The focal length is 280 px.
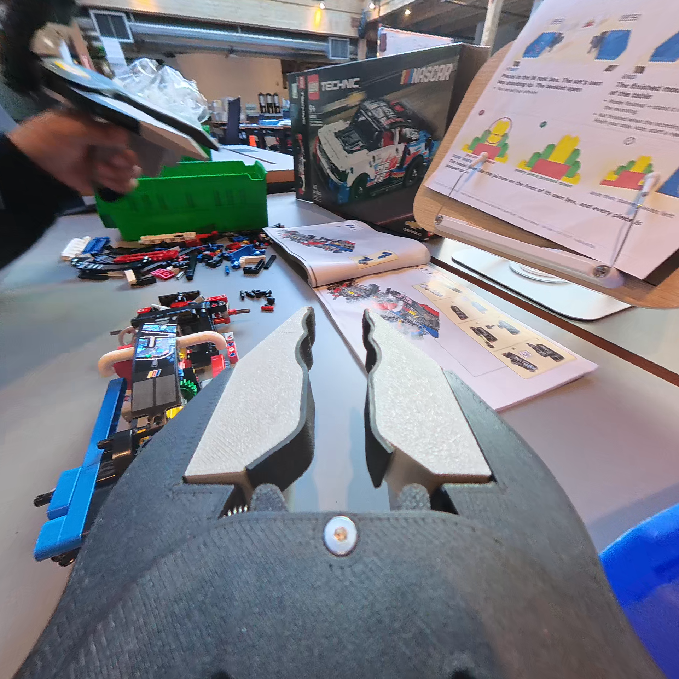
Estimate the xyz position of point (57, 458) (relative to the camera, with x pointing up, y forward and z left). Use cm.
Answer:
(-8.1, 19.5, 19.3)

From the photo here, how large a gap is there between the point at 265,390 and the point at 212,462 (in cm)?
2.5

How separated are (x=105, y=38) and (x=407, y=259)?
25.660ft

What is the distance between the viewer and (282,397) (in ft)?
0.27

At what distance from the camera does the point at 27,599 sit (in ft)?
0.45

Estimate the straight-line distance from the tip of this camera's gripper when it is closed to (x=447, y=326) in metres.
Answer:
0.20

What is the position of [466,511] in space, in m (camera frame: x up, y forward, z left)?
(-0.034, 0.057, -0.025)

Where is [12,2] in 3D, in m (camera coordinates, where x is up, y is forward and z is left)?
(0.293, 0.248, 0.284)

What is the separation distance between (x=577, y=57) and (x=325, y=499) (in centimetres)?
49.1

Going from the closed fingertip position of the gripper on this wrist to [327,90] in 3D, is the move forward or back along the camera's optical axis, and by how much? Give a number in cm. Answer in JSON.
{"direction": "forward", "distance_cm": 43.2}

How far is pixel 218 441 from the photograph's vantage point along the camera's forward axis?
0.07 meters

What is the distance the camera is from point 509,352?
0.918 feet

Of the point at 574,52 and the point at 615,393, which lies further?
the point at 574,52

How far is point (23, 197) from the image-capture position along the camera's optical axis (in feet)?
0.99

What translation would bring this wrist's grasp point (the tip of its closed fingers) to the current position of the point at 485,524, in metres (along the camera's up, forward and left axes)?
(-0.050, -0.098, -0.029)

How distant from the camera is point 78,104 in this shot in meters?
0.28

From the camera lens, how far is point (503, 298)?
1.210 feet

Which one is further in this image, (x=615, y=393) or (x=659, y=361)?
(x=659, y=361)

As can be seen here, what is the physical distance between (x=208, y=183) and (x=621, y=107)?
0.56 metres

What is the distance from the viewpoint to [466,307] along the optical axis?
1.129ft

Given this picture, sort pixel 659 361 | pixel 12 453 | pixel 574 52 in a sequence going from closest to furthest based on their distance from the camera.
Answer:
pixel 12 453 < pixel 659 361 < pixel 574 52

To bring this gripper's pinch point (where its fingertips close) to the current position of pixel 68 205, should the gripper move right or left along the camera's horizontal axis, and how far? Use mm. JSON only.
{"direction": "left", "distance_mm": 322}

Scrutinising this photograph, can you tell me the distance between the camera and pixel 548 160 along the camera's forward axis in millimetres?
312

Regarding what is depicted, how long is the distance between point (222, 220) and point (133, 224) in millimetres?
151

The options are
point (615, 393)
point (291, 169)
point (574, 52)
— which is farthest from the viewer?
point (291, 169)

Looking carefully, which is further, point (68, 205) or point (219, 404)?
point (68, 205)
